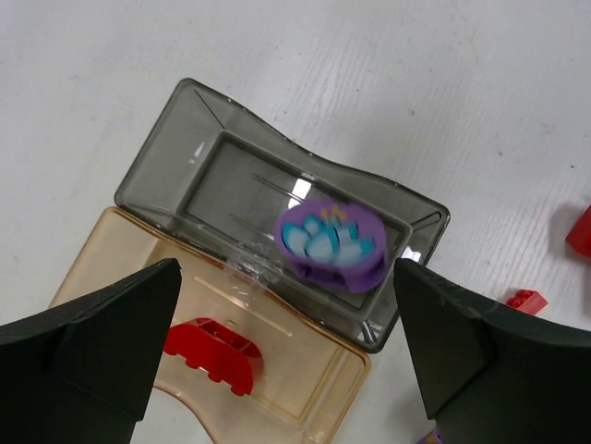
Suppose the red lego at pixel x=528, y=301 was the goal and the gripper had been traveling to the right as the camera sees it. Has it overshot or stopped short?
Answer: stopped short
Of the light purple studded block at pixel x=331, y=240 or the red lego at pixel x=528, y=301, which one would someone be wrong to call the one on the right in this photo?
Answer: the light purple studded block
